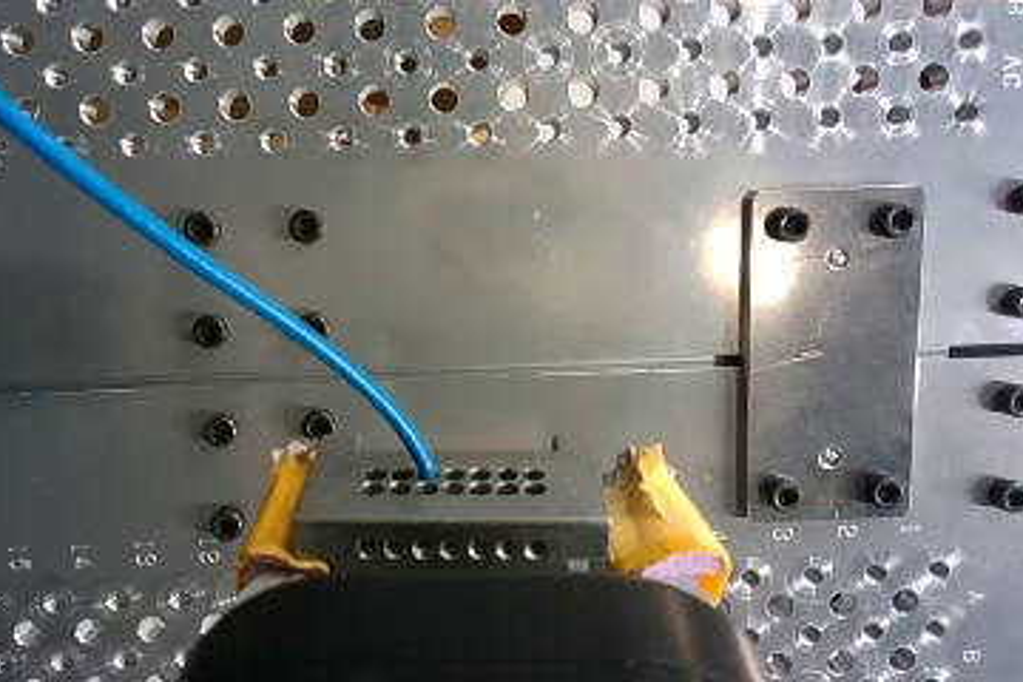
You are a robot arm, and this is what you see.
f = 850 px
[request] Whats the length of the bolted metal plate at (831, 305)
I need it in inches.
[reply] I'd say 3.9 in.
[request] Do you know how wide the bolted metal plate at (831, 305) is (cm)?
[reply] Looks like 5.0 cm.
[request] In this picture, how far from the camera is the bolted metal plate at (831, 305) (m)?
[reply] That's 0.252 m.
